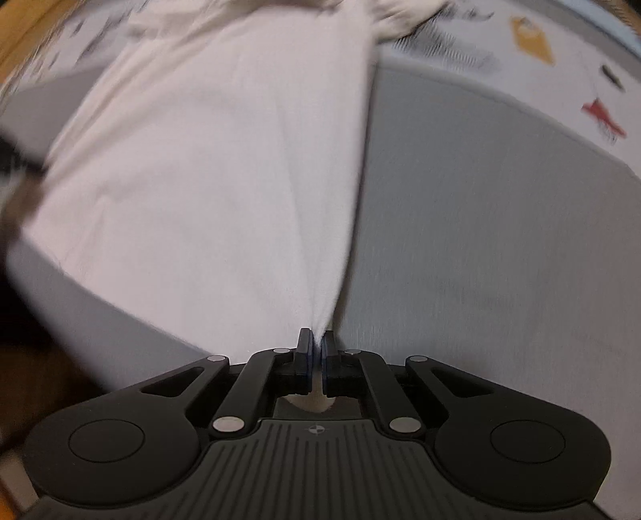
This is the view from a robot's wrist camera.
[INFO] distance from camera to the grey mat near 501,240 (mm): 183
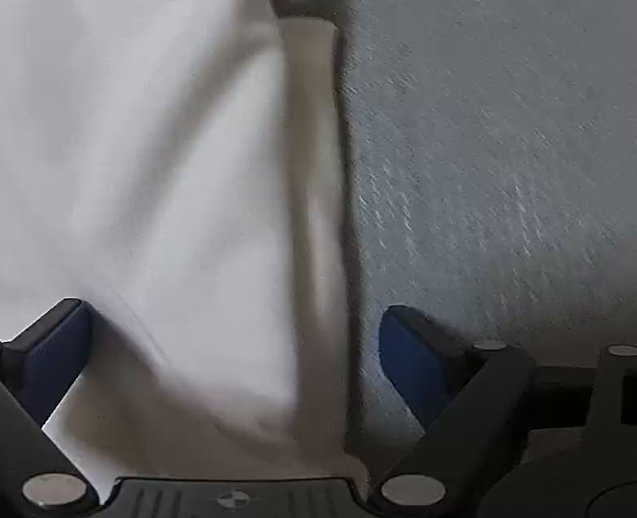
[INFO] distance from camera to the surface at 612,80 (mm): 154
